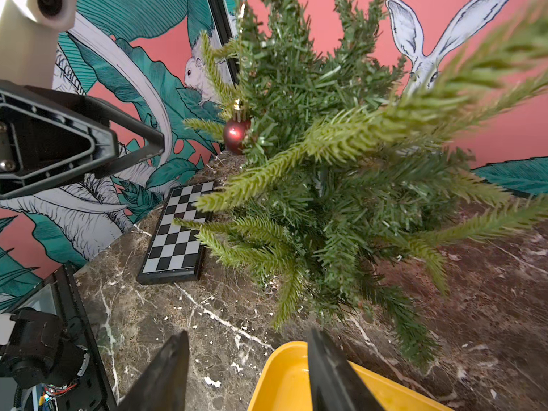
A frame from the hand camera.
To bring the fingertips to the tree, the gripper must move 89 mm to the right, 9 mm up and 133 mm forward.
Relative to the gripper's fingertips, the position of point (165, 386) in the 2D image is lower.
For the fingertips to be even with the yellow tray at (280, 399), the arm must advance 123 mm.
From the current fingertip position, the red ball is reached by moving 7 mm to the left, 57 mm up and 118 mm forward.
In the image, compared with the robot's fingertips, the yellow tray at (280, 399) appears lower.
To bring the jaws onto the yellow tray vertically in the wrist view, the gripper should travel 273 mm down.
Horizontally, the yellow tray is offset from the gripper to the right.
